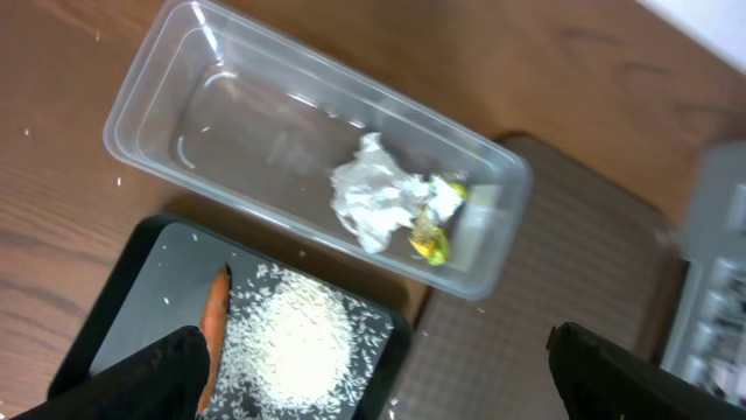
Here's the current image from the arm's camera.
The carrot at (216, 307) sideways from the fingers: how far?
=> 14.7 cm to the left.
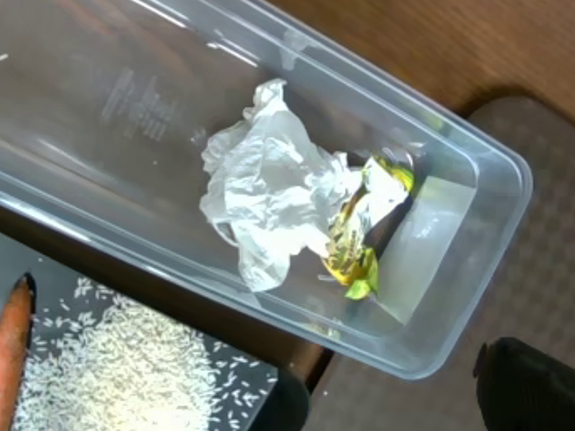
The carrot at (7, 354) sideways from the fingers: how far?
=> 13.1 cm to the left.
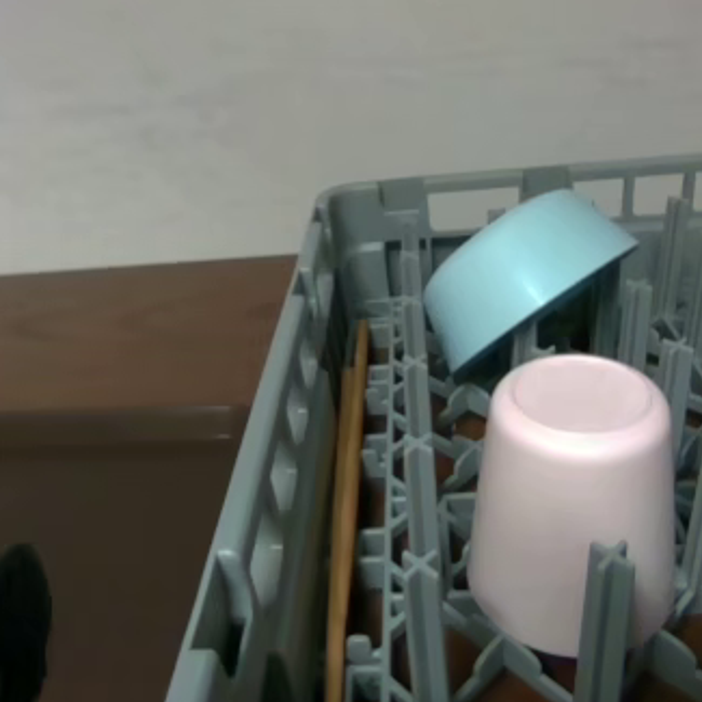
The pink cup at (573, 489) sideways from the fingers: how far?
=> 5.9 cm to the right.
